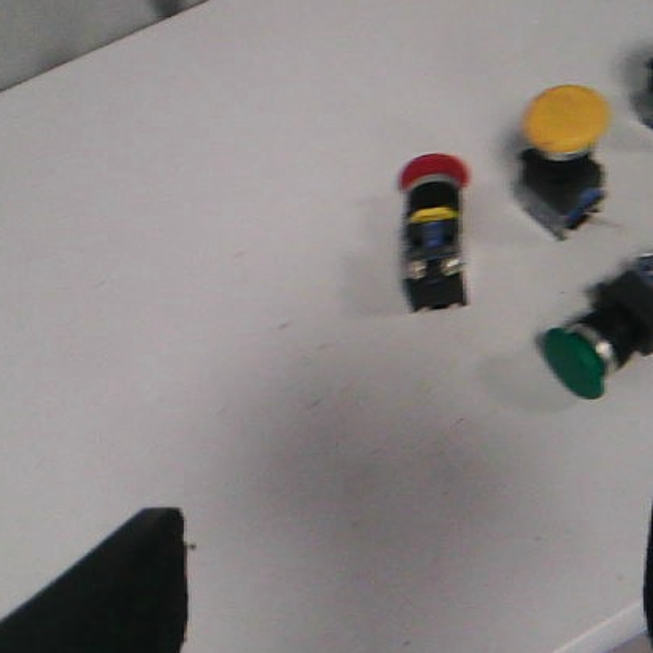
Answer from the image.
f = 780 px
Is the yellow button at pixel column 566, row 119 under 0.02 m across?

no

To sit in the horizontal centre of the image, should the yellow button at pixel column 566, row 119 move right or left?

left

